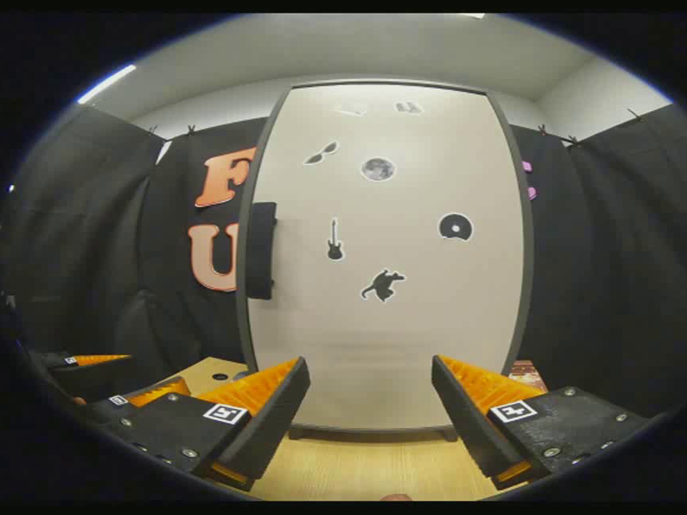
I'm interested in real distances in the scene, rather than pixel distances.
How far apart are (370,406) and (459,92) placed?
588mm

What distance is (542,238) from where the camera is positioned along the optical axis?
0.790 m

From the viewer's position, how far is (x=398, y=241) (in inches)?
12.01

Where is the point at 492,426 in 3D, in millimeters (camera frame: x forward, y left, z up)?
(58, -50, -67)

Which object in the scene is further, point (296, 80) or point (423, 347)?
point (296, 80)

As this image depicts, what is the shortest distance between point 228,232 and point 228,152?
0.386m

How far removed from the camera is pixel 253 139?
2.955 feet

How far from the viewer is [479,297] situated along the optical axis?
0.937ft

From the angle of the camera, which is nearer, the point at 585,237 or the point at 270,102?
the point at 585,237

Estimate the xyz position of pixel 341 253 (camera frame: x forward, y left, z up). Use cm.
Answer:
(31.4, 0.2, 0.5)

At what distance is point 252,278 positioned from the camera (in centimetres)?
30.1

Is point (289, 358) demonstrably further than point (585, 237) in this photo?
No

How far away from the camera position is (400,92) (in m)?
0.331

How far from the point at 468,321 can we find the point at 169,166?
129.3cm

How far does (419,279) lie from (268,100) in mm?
1858

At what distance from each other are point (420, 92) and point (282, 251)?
1.204 ft

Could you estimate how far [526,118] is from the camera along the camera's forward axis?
1.454 m

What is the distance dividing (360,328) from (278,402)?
221 mm

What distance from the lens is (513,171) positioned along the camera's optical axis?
0.283m

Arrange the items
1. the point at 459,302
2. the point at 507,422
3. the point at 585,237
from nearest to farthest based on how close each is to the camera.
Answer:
the point at 507,422 < the point at 459,302 < the point at 585,237

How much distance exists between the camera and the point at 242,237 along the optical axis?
314mm

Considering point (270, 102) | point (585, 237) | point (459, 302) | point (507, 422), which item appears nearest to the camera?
point (507, 422)

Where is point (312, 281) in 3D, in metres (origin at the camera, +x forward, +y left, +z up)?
(0.317, 0.039, -0.035)
